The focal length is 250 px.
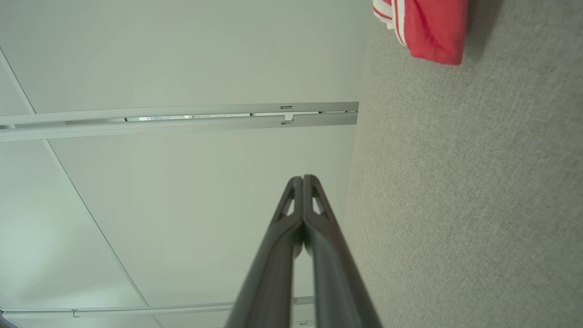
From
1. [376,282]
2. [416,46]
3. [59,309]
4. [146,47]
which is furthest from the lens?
[59,309]

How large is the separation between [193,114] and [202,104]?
0.142 ft

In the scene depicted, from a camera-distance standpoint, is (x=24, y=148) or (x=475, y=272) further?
(x=24, y=148)

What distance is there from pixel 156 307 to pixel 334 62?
1291mm

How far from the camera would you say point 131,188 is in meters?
0.801

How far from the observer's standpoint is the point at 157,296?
110.6 cm

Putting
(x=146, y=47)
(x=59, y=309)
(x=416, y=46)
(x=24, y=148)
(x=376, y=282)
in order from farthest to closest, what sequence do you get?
1. (x=59, y=309)
2. (x=24, y=148)
3. (x=146, y=47)
4. (x=376, y=282)
5. (x=416, y=46)

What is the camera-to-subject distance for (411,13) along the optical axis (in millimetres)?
159

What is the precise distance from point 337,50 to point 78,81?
682 mm

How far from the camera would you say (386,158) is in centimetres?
29.5

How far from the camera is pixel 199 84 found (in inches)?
26.33

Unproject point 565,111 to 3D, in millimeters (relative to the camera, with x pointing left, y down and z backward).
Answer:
(-128, -24, -108)

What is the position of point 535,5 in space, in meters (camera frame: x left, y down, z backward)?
(-0.123, -0.080, -0.116)

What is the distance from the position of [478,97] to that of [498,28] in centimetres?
4.1

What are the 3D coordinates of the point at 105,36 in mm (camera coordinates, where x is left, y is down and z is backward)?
(451, -310, -593)

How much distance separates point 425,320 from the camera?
0.759 feet

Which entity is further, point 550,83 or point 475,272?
point 475,272

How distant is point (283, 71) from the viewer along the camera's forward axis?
0.674m

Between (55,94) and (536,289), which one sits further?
(55,94)

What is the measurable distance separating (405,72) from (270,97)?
50.2 cm

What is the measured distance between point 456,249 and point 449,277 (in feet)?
0.088

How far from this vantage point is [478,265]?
0.541ft

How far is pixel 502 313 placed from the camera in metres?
0.149
